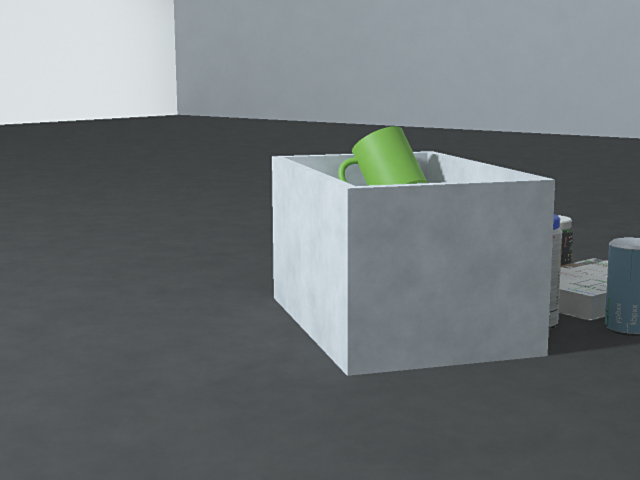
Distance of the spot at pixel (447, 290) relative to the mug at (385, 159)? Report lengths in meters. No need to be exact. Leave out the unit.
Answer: 0.3
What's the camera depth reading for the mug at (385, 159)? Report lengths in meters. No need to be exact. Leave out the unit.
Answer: 1.3
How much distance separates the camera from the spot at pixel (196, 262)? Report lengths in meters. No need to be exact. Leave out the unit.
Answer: 1.7
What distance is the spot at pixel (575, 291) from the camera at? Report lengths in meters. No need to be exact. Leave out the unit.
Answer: 1.3
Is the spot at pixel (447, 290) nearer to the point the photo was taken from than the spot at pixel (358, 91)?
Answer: Yes.
